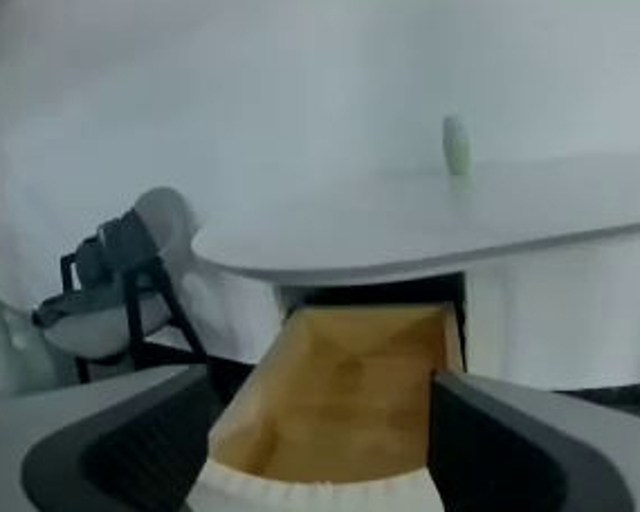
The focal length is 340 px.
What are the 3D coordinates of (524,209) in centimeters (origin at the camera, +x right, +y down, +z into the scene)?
(22.8, -4.6, 34.0)

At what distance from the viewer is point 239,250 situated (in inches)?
14.31

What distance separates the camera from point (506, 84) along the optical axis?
651 millimetres

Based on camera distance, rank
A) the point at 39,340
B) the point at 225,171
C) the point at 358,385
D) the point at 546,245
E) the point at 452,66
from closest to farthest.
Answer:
the point at 546,245
the point at 358,385
the point at 452,66
the point at 225,171
the point at 39,340

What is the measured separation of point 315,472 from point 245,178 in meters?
0.838

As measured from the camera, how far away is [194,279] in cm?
124.1

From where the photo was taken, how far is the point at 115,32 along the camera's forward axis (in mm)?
999

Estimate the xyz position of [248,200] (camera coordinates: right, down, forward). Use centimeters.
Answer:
(-22.4, -16.8, 102.3)

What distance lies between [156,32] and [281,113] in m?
0.592

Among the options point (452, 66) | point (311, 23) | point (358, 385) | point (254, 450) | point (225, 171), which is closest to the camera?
point (254, 450)

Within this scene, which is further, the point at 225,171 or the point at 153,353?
the point at 153,353

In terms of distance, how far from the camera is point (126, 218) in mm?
1161

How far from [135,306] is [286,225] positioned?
628 mm

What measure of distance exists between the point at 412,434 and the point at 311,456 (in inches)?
4.54

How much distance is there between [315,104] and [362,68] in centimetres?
15.8

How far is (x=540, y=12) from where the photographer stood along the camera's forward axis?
558 mm

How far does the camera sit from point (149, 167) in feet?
3.745

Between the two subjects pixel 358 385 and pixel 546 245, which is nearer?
pixel 546 245

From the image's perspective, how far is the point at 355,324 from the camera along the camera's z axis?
48.0 centimetres

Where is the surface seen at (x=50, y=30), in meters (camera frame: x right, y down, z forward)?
(-1.328, -1.037, 1.143)

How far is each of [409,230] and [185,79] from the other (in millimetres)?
978

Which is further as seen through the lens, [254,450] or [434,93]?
[434,93]

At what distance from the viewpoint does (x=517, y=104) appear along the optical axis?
0.658 meters
